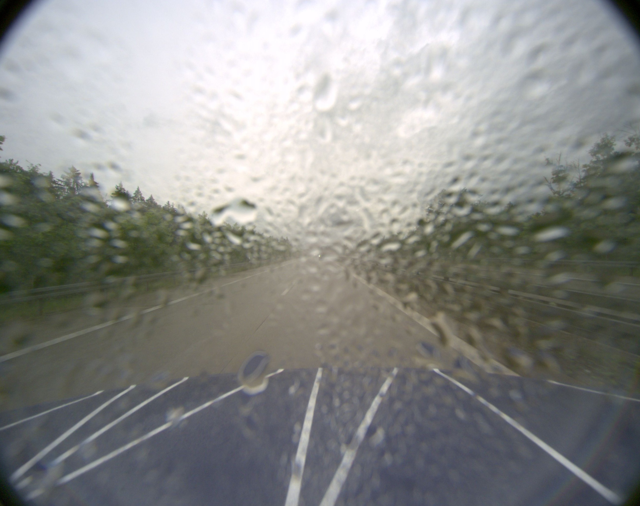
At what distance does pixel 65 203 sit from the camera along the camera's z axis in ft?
32.4

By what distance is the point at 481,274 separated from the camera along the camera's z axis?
15.4 meters

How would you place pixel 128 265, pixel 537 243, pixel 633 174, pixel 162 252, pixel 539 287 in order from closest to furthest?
pixel 539 287 < pixel 128 265 < pixel 162 252 < pixel 537 243 < pixel 633 174

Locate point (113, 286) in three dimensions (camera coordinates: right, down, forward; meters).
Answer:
(-8.23, 1.23, 8.92)

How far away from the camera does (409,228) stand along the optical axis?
4717cm

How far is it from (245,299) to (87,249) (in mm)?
9979

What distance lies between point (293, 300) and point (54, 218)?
11158 mm

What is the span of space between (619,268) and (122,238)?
1037 inches

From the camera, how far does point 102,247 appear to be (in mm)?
11212

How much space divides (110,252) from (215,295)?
24.7 feet

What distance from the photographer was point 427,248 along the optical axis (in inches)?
1576

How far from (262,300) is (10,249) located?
7.88 m

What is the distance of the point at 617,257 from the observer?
14.8 meters

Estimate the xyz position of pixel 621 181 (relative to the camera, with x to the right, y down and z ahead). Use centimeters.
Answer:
(4307, -1062, 3227)

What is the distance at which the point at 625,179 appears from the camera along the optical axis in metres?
31.8

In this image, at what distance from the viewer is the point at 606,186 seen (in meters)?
39.4

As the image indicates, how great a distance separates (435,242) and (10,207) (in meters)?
42.0

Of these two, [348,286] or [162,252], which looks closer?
[348,286]

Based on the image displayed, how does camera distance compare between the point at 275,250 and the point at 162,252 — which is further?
the point at 275,250

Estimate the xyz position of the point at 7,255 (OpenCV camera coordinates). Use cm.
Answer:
(-991, -1, 710)

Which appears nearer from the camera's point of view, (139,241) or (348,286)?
(348,286)

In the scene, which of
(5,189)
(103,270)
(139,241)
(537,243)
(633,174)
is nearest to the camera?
(5,189)

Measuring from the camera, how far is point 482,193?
62516mm
